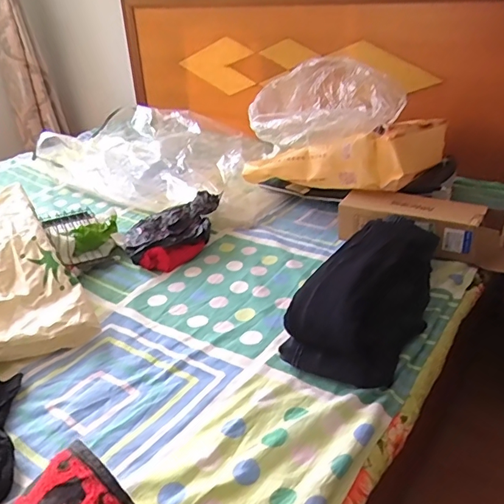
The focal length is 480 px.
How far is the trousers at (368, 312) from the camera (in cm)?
81.0
